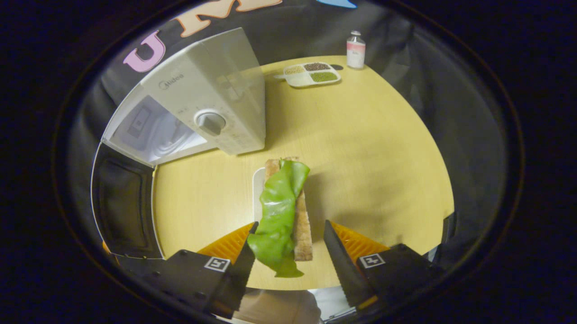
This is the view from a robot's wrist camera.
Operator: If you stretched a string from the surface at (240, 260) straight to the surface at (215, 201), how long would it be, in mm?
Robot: 224 millimetres
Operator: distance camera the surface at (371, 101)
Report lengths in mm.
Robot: 279 millimetres
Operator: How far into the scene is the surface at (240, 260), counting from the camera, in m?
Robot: 0.08 metres
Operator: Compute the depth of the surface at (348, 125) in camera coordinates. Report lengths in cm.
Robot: 27 centimetres
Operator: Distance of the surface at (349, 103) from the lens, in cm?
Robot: 29 centimetres
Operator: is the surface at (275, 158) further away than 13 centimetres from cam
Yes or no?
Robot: yes
